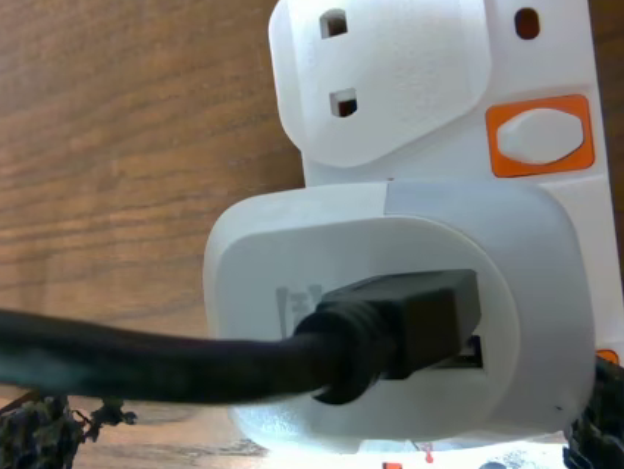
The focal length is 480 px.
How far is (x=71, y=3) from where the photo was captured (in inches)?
6.75

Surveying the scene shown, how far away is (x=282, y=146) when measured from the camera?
0.149 metres

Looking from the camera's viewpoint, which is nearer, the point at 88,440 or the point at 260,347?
the point at 260,347

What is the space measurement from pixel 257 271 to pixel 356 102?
0.049m

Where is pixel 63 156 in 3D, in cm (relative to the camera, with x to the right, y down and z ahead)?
(-9.4, -3.0, 17.7)

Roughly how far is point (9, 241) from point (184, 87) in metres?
0.100

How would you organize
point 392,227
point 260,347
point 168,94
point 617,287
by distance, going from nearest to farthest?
point 260,347, point 392,227, point 617,287, point 168,94

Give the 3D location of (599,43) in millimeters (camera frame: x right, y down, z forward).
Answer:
(71, -47, 119)

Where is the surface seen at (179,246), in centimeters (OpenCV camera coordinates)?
(-4.6, 0.4, 16.2)

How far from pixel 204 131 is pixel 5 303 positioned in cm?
11.5

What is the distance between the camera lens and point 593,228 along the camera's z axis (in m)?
0.103

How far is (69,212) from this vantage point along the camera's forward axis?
17.7 cm

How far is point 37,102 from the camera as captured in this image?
179mm

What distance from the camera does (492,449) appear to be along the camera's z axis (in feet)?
0.353

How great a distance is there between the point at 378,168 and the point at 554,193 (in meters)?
0.037

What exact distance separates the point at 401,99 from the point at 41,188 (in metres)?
0.147

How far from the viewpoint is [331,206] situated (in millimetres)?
84

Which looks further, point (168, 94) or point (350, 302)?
point (168, 94)

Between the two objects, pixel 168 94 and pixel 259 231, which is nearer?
pixel 259 231

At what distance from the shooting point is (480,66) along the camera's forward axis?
0.100 meters

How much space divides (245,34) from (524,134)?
0.304 ft

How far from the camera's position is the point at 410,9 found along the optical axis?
0.342ft

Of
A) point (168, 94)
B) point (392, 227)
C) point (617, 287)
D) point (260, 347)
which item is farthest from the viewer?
point (168, 94)
